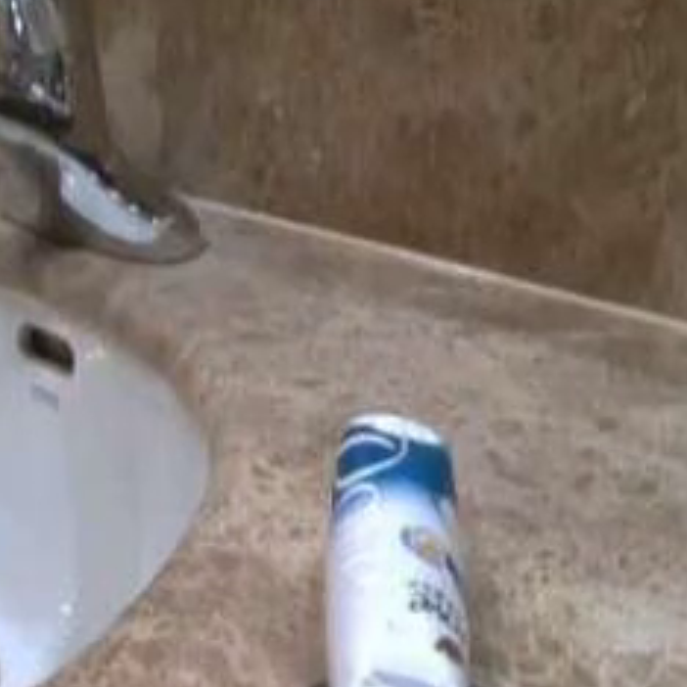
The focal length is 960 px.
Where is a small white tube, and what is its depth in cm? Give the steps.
Location: (391, 609)
Opposite edges: (328, 631), (469, 625)
Span in pixels = √((469 - 328)² + (631 - 625)²) = 141 px
Actual span ≈ 3.3 cm
Distance from the camera = focal length × actual span / span in pixels = 960 × 3.3 / 141 = 22.5 cm
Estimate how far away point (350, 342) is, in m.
0.422
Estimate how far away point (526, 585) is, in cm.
28.8
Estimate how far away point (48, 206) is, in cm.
52.0
